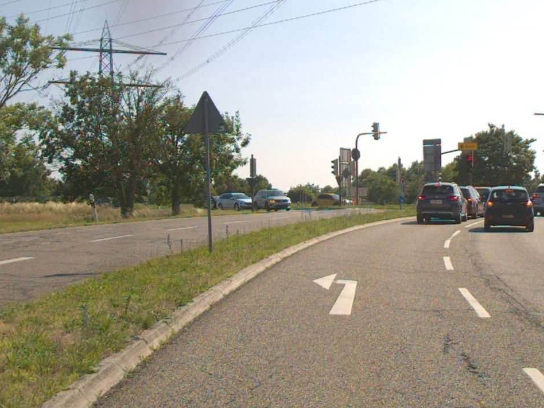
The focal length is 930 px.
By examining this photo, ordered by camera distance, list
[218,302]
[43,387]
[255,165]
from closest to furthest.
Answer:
1. [43,387]
2. [218,302]
3. [255,165]

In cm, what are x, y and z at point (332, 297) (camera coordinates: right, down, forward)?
(80, 117, 1221)

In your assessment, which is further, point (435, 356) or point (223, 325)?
point (223, 325)

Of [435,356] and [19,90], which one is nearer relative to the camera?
[435,356]

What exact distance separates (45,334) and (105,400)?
156 centimetres

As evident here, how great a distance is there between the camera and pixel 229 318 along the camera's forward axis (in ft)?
34.0

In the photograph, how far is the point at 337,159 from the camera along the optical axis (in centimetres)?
6767

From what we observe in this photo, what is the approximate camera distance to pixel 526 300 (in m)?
12.1

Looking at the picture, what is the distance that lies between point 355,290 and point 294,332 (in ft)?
12.3

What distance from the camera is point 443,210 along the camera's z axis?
36.7 meters

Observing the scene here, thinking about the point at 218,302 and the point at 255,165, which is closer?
the point at 218,302

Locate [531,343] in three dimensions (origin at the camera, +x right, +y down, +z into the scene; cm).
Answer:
(248, 127, 878)

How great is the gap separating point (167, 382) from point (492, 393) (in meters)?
2.42

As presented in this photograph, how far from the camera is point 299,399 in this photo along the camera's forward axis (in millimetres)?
6555

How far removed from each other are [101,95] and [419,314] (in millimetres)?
33296

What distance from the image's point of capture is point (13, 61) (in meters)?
29.9

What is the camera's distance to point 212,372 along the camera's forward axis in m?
7.44

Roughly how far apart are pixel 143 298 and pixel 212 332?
1660 millimetres

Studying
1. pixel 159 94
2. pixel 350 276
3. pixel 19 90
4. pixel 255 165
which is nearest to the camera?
pixel 350 276

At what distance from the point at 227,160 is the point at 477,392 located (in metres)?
42.2

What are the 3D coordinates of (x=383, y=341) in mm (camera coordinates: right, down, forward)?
(1062, 1252, 8822)

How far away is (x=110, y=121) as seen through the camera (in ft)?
138

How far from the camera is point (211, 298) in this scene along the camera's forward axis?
11539mm
